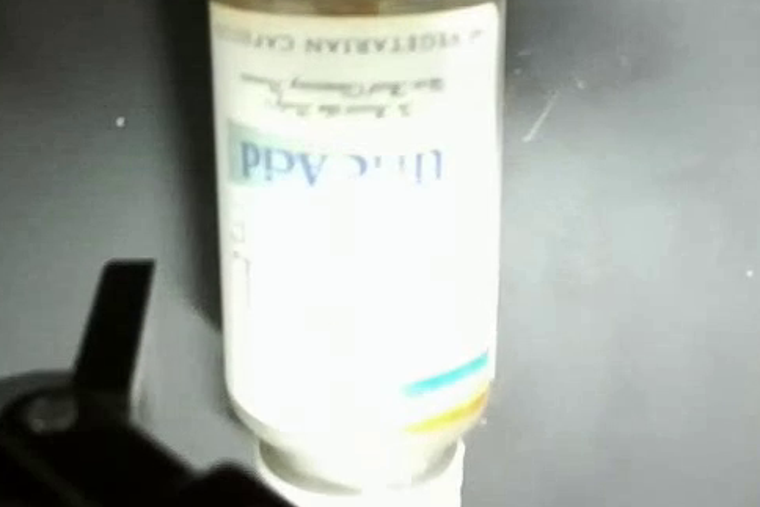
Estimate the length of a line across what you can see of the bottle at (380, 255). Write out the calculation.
Actual size ≈ 4.7 cm
Opposite edges: (222, 255), (498, 255)
Apparent size = 498 − 222 = 276 px
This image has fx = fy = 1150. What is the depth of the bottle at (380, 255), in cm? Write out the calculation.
Depth = focal length × actual size / apparent size = 1150 × 4.7 / 276 = 19.6 cm
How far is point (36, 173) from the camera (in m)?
0.230
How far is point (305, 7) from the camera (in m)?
0.175
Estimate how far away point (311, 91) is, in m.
0.178
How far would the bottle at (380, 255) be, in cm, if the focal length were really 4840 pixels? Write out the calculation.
Depth = focal length × actual size / apparent size = 4840 × 4.7 / 276 = 82.4 cm
